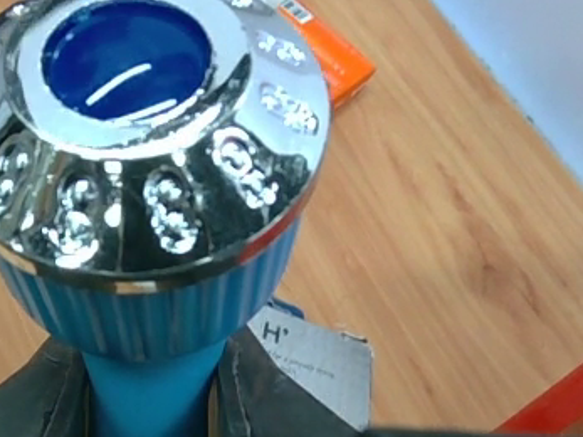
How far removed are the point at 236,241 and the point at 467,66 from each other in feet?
2.067

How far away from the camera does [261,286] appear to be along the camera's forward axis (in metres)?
0.083

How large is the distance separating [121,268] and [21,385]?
0.125 feet

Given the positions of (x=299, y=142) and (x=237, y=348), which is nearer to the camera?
(x=299, y=142)

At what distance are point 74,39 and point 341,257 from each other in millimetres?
393

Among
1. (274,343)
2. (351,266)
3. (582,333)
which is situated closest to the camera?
(274,343)

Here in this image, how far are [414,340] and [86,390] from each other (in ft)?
1.199

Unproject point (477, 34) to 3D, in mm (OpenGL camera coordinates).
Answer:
(163, 166, -700)

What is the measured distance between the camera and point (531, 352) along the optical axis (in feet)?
1.624

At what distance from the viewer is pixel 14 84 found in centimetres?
7.3

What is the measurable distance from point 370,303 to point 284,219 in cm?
38.5

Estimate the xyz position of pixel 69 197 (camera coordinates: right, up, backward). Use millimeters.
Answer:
(-22, 2, -68)

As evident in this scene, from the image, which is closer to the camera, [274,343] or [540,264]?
[274,343]

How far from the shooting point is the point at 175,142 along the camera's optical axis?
2.79 inches

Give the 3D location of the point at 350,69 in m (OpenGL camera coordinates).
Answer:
(0.040, 0.107, -0.543)

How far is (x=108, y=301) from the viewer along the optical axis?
71 mm

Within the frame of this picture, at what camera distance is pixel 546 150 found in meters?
0.645

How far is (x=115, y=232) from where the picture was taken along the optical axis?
0.068 metres

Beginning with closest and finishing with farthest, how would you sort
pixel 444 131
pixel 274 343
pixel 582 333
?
pixel 274 343, pixel 582 333, pixel 444 131

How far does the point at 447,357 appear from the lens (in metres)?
0.458

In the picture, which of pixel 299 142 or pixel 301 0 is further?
pixel 301 0

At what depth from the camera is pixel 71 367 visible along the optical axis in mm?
103

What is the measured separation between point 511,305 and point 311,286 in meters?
0.152
